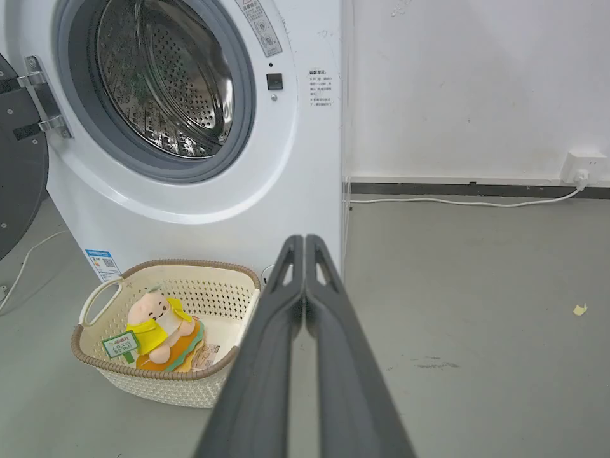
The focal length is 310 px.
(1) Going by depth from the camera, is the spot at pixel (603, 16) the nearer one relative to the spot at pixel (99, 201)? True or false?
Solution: false
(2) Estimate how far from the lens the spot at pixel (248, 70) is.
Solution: roughly 44.0 centimeters
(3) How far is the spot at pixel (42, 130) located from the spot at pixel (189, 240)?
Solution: roughly 31.5 centimeters
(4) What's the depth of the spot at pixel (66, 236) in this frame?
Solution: roughly 103.2 centimeters
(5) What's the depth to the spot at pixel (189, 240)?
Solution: roughly 63.0 centimeters
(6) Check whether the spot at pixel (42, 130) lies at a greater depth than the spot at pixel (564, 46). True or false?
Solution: false
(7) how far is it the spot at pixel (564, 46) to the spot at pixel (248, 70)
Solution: roughly 84.1 centimeters
